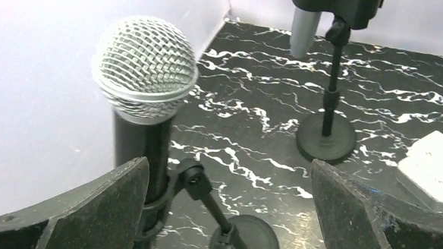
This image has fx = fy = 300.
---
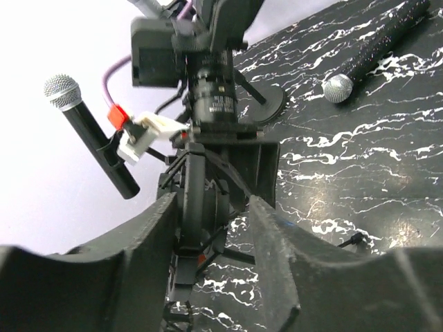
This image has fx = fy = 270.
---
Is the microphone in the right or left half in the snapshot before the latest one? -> left
